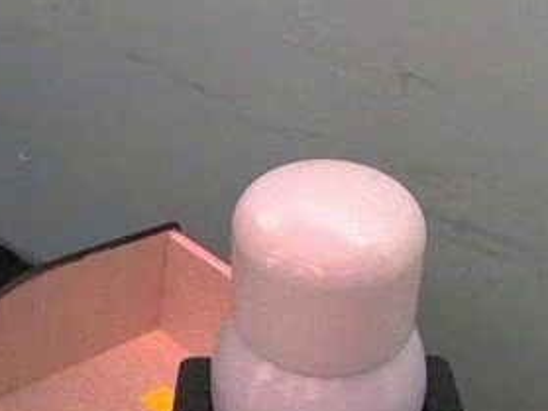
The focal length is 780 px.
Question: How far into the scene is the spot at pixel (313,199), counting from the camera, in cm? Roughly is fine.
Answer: 13

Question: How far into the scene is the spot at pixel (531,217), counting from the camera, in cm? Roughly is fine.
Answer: 33

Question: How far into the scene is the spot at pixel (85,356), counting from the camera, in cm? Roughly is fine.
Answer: 36

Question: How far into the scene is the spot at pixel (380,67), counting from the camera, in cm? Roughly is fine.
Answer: 35

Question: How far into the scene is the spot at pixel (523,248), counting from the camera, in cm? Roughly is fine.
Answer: 34

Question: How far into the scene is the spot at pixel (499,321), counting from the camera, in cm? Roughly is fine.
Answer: 36

